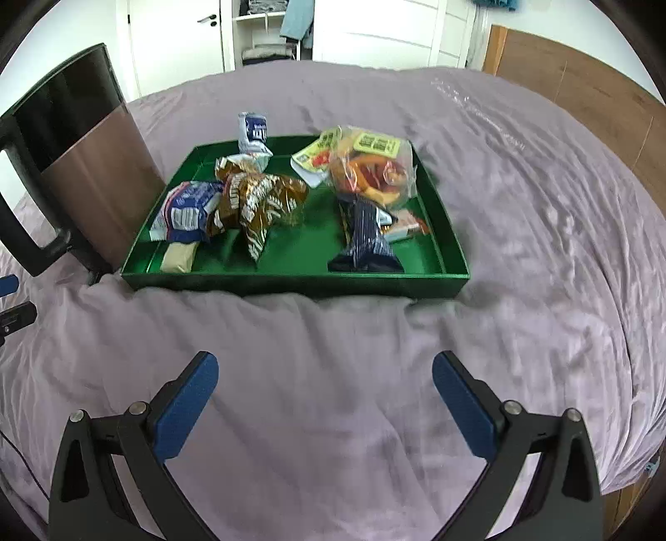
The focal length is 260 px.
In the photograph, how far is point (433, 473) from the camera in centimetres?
10.8

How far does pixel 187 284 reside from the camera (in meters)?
0.182

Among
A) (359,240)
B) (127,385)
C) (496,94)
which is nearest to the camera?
(127,385)

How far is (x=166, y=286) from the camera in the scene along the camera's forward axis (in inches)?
7.24

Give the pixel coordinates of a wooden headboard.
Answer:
[574, 91]

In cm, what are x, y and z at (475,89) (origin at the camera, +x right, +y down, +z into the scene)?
(45.2, -57.0, 50.8)

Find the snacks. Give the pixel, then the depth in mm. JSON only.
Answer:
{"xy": [258, 204], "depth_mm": 201}

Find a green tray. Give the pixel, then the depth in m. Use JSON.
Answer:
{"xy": [291, 283], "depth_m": 0.184}

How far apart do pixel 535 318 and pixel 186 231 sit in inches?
12.51

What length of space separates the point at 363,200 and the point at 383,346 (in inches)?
4.95

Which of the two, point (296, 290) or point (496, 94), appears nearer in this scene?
point (296, 290)

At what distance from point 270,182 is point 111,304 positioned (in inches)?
6.74

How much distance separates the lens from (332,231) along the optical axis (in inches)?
9.43

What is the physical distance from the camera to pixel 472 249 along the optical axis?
210 millimetres

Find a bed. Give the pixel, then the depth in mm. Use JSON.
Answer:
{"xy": [520, 249], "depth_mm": 210}

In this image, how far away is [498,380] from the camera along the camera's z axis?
13.7 centimetres

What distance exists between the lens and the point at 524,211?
244 millimetres

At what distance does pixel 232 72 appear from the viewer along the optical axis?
666mm

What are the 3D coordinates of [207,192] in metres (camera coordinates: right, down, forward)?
(-0.111, -0.083, 0.217)

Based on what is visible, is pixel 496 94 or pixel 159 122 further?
pixel 496 94

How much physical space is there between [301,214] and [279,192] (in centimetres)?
3.7
